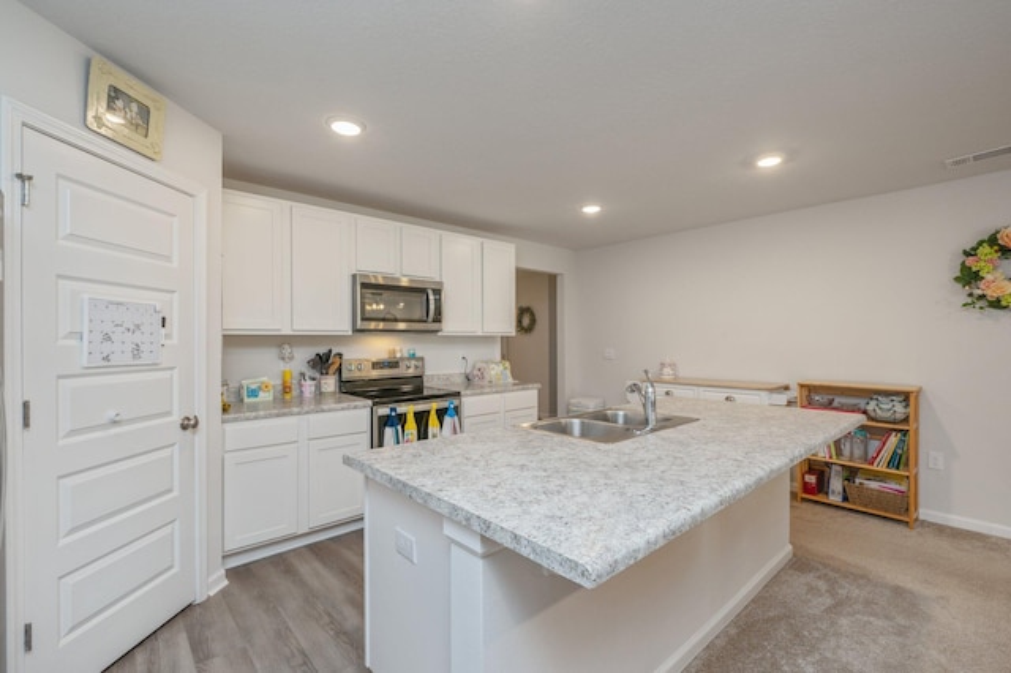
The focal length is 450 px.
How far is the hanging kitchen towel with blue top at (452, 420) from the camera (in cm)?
343.9
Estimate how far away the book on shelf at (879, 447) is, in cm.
325.6
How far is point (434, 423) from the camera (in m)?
3.32
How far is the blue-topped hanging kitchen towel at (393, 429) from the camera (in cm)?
307.2
